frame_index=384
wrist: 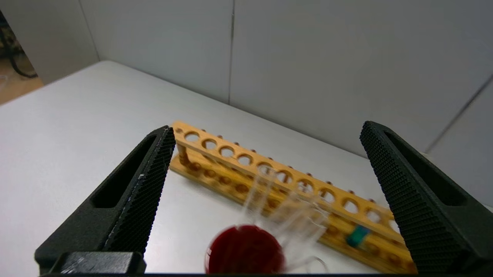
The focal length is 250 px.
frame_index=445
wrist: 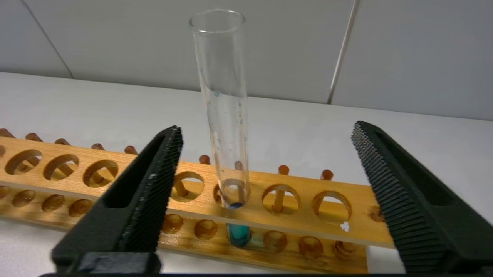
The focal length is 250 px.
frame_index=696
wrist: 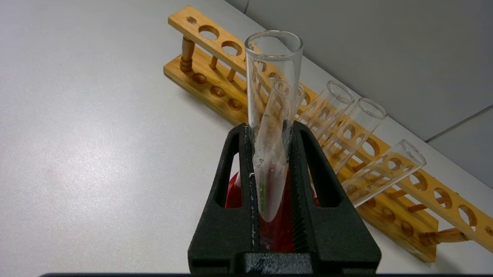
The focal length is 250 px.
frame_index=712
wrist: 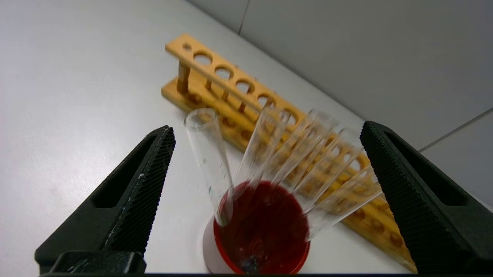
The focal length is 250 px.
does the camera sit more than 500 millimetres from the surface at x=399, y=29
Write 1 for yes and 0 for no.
0
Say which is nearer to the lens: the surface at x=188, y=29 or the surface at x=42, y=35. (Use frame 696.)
The surface at x=188, y=29 and the surface at x=42, y=35 differ in depth, and the closer of them is the surface at x=188, y=29.
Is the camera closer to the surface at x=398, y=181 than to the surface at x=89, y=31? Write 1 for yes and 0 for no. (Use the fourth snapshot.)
1
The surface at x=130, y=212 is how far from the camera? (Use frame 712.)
The distance from the camera to the surface at x=130, y=212 is 77 millimetres.
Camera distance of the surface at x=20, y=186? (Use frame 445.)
Relative to the camera, the surface at x=20, y=186 sits at a depth of 163 millimetres.
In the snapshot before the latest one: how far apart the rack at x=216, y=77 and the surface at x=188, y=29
Going straight from the rack at x=216, y=77 to the surface at x=188, y=29 covers 85 millimetres.
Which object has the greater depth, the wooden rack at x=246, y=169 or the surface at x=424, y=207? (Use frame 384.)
Comparing the wooden rack at x=246, y=169 with the surface at x=424, y=207, the object at greater depth is the wooden rack at x=246, y=169.
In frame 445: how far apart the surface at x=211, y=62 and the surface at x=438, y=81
Straight-line distance, the surface at x=211, y=62 to the surface at x=438, y=81: 309 millimetres.
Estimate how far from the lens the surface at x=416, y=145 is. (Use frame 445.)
From where the picture was taken, the surface at x=416, y=145 is about 286 millimetres away.
